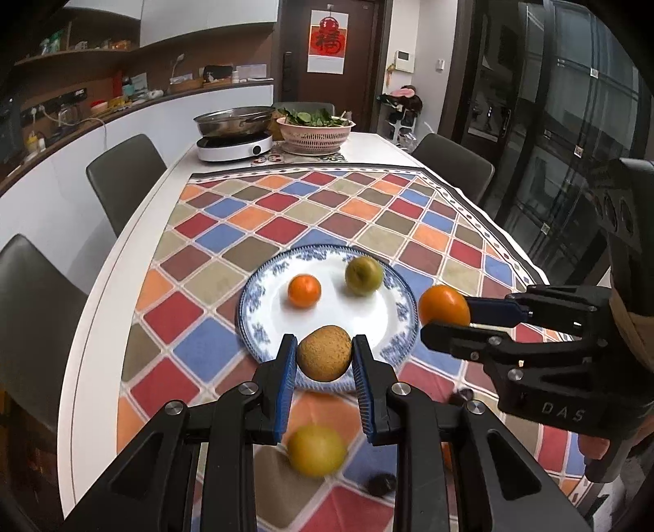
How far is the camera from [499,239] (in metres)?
0.472

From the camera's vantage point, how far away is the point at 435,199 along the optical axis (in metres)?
0.571

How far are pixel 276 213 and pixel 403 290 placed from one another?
27.7 cm

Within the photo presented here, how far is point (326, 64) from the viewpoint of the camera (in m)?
1.627

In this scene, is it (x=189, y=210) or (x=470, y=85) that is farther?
(x=470, y=85)

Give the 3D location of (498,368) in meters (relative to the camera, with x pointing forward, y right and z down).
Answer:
(0.086, 0.077, 0.040)

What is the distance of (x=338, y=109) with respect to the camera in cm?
197.2

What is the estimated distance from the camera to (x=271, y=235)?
1.337 ft

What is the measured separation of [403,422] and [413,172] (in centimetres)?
77.7

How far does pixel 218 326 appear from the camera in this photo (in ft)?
0.906

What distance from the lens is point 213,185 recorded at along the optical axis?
0.545 meters

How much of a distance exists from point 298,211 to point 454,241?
0.309m

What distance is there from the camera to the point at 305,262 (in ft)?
1.155

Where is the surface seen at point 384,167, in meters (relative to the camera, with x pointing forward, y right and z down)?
(0.691, 0.183, -0.332)

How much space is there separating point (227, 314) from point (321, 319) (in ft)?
0.380

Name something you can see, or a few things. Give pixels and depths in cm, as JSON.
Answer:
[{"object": "yellow fruit", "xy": [317, 449], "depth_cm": 15.6}, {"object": "blue-and-white plate", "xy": [403, 299], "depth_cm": 31.0}, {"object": "rough tan fruit", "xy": [324, 358], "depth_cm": 10.5}, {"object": "mandarin", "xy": [303, 291], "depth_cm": 28.5}, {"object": "green fruit", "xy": [364, 275], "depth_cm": 29.8}]

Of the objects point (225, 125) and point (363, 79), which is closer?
point (225, 125)

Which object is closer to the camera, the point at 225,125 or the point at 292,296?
the point at 292,296
